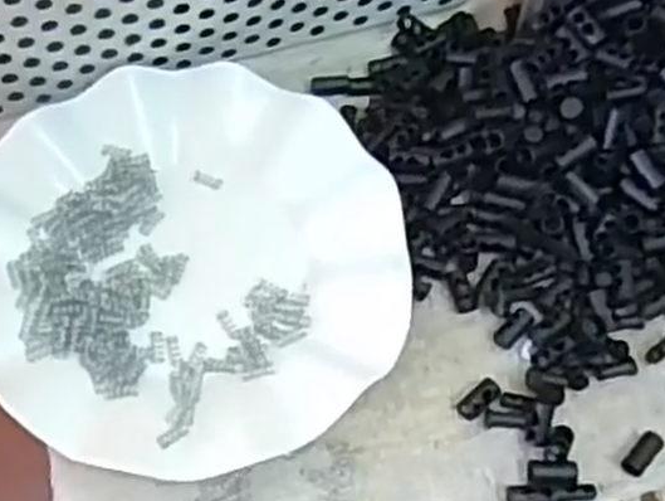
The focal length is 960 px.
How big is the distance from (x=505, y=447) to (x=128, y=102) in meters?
0.22

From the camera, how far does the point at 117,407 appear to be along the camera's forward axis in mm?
373

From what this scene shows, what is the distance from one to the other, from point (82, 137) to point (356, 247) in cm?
13.2

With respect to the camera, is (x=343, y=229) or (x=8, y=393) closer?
(x=8, y=393)

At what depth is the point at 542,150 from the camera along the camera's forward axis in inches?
16.52

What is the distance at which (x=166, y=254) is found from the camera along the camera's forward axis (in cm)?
40.8

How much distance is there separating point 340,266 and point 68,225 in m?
0.12

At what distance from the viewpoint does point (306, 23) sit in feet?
1.49

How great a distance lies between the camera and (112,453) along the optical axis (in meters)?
0.36

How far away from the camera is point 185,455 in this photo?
0.36 meters

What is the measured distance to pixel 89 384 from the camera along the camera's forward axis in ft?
1.23

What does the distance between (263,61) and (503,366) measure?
0.601 feet

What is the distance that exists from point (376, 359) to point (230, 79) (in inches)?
5.81

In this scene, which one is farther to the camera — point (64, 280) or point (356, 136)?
point (356, 136)

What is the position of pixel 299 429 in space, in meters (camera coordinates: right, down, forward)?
(-0.013, 0.069, 0.369)

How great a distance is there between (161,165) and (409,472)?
17.1cm

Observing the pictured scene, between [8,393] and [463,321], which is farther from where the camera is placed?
[463,321]

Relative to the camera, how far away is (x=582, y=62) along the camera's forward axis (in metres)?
0.42

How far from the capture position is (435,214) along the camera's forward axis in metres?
0.43

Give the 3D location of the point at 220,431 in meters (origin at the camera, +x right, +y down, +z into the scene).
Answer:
(-0.043, 0.069, 0.368)

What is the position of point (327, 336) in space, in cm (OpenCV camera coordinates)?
(-0.2, 3.5, 39.2)
